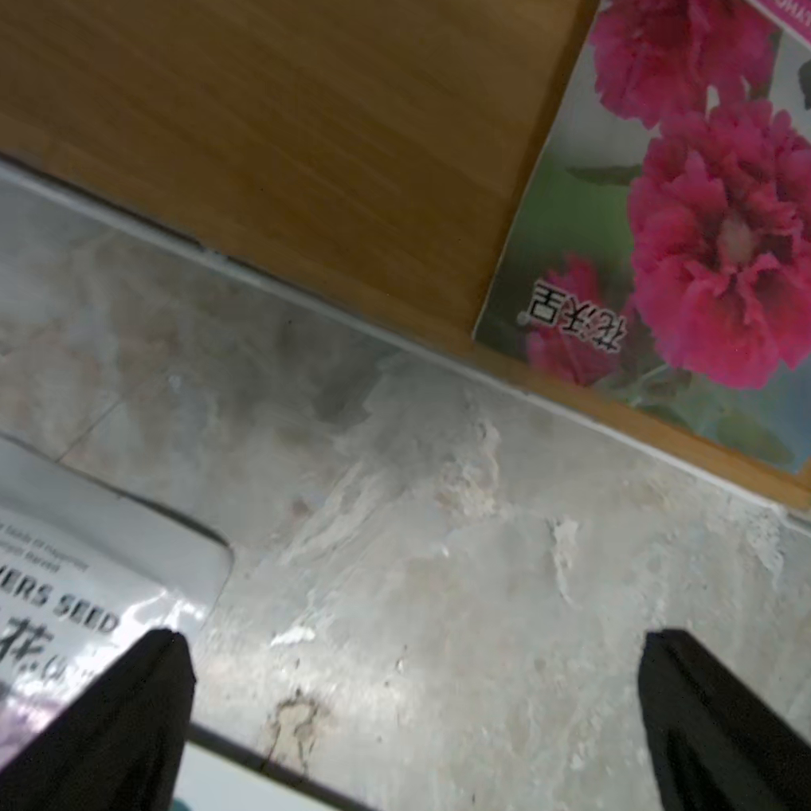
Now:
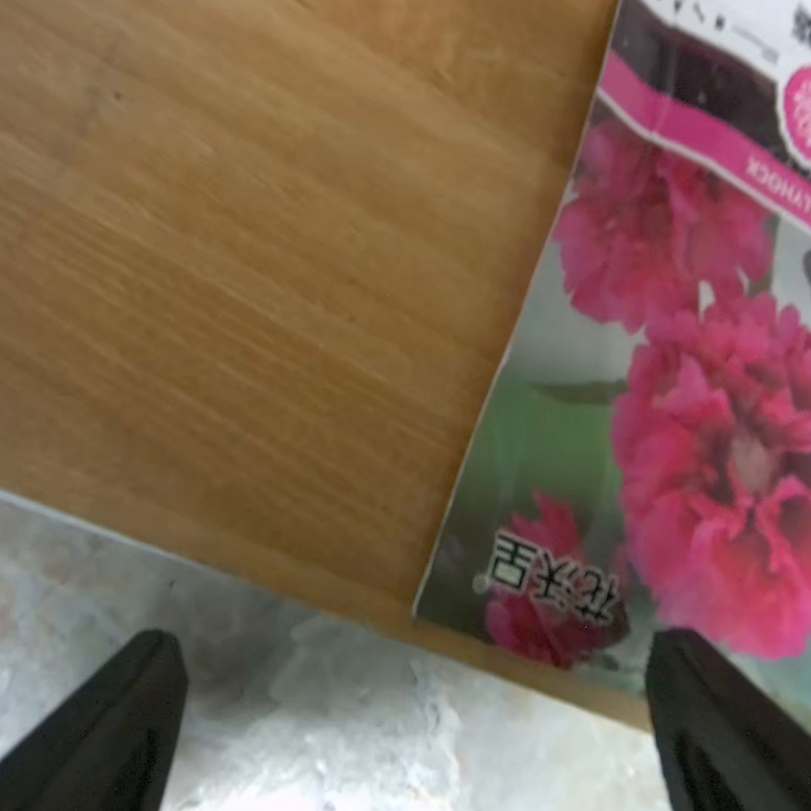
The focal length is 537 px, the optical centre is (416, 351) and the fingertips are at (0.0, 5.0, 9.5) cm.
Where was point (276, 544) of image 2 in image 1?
[371, 282]
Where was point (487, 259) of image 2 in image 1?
[534, 61]
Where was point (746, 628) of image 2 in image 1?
[720, 364]
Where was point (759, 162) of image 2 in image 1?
out of view
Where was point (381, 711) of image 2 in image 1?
[443, 425]
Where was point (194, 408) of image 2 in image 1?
[309, 175]
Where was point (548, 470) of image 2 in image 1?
[577, 236]
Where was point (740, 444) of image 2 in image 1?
[730, 223]
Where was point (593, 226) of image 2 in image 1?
[622, 34]
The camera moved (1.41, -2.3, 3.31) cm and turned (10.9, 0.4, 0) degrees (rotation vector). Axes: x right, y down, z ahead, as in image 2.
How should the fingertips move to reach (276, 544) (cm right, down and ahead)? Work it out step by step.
Match in image 1: (371, 282)
Lens distortion: small, but non-square pixels can throw off triangulation
Estimated depth ~ 10.7 cm
Right of the camera ~ -2.8 cm
Down from the camera ~ 3.6 cm
Offset = (right, down, depth) - fingertips = (-2.8, 3.6, 10.7) - (0.0, 5.0, 9.5) = (-2.8, -1.4, 1.2) cm
If I closed now, would that point be between the fingertips? no
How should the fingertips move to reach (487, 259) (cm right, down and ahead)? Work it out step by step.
Match in image 1: (534, 61)
Lens distortion: small, but non-square pixels can throw off triangulation
Estimated depth ~ 12.1 cm
Right of the camera ~ 1.6 cm
Down from the camera ~ -1.9 cm
Offset = (right, down, depth) - fingertips = (1.6, -1.9, 12.1) - (0.0, 5.0, 9.5) = (1.6, -6.9, 2.6) cm
If I closed now, would that point be between the fingertips? no
